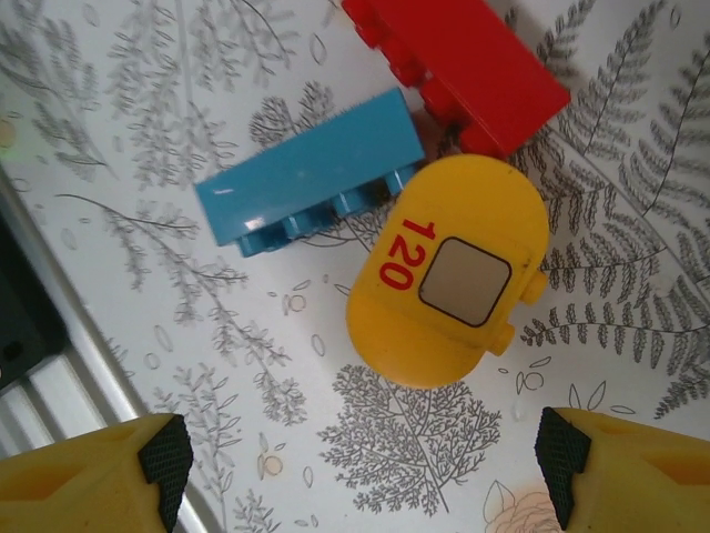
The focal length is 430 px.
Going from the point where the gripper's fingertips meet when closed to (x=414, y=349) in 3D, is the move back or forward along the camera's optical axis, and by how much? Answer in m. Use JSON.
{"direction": "forward", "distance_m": 0.020}

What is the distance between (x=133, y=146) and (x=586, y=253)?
162 millimetres

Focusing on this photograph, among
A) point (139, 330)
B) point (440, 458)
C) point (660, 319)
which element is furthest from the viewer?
point (139, 330)

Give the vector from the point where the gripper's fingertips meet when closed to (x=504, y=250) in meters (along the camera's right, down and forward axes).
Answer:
(0.034, -0.039, 0.012)

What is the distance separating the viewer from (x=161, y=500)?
82 millimetres

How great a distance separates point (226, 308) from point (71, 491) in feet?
0.331

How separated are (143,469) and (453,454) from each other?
10.5 centimetres

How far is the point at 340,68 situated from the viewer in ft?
0.461

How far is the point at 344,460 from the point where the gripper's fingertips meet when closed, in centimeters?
7.3

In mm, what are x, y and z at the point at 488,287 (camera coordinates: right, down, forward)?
(32, 5, 107)

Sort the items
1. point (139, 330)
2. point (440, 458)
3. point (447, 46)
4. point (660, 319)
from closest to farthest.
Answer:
point (447, 46)
point (660, 319)
point (440, 458)
point (139, 330)

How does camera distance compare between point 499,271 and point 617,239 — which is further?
point 617,239

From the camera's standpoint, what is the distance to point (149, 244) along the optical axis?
6.49 inches

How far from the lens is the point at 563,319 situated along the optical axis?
0.441 feet

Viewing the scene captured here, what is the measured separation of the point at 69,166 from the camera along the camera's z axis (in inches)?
6.64

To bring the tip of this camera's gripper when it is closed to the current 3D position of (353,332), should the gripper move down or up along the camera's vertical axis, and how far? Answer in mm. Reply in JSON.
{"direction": "up", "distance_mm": 18}

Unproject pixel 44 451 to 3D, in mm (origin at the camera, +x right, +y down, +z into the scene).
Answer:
(-53, 31, 72)

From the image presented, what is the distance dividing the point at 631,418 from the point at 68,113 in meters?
0.227

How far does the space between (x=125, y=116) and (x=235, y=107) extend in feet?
0.149

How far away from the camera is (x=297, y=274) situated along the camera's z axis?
0.152 meters

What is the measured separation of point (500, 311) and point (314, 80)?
9.5cm

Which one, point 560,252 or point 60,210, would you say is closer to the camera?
point 560,252

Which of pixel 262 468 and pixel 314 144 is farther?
pixel 262 468

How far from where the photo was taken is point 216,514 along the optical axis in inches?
6.80

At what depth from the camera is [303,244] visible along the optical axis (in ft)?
0.494

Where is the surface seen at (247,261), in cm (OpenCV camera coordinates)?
(-4.0, -0.2, 15.6)

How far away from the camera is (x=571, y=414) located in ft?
0.277
